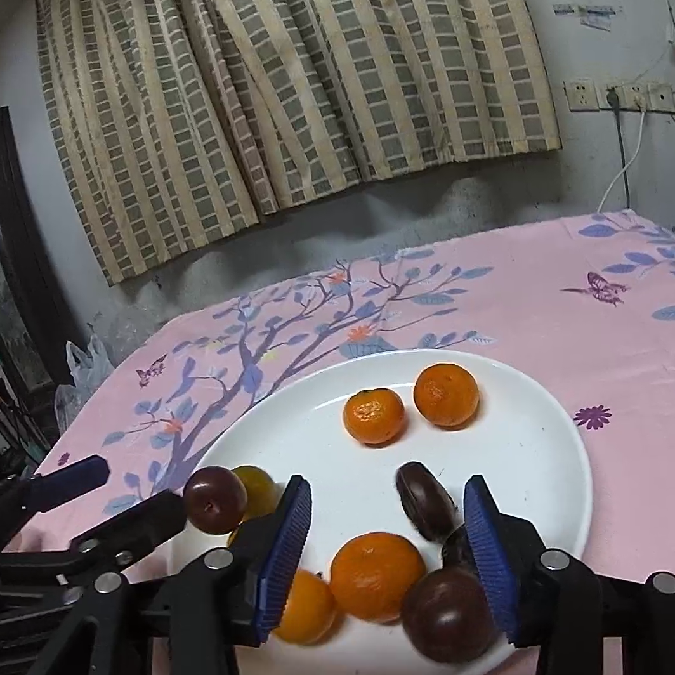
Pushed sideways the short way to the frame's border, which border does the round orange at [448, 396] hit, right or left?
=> right
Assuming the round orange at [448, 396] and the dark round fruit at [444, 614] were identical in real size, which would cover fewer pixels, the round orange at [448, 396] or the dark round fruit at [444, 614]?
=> the round orange
